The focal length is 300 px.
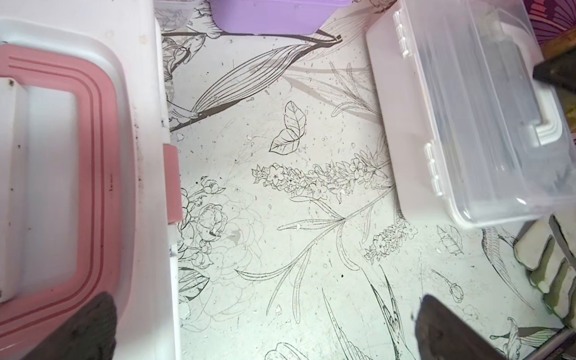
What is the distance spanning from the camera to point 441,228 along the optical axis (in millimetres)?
421

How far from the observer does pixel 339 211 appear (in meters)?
0.36

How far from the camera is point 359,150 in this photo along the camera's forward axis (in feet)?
1.26

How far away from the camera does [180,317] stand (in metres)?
0.27

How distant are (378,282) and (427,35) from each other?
26.5 cm

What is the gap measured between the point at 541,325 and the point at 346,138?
0.37 meters

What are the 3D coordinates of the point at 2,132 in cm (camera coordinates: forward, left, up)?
(12.8, 12.9, 2.0)

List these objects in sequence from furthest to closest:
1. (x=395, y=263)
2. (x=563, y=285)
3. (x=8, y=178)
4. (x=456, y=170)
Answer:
(x=563, y=285) → (x=395, y=263) → (x=456, y=170) → (x=8, y=178)

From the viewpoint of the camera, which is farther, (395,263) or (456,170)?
(395,263)

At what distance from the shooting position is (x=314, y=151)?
1.162ft

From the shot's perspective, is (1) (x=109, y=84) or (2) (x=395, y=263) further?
(2) (x=395, y=263)

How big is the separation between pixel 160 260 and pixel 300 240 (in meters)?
0.19

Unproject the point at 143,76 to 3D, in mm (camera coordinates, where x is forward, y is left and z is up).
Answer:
(159, 81, 54)

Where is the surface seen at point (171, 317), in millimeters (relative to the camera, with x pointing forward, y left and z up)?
(156, 58, -62)

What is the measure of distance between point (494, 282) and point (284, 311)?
31.1 centimetres

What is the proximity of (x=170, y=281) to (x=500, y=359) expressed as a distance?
0.440ft

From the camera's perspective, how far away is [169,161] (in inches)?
6.56

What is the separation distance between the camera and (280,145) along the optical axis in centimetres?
33.6

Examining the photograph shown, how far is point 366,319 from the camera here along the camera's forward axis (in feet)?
1.14

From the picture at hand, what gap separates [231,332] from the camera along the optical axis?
0.28 meters

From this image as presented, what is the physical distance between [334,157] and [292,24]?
0.15 meters

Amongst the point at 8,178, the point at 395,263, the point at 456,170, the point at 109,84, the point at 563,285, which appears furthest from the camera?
the point at 563,285

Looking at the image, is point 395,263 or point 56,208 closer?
point 56,208
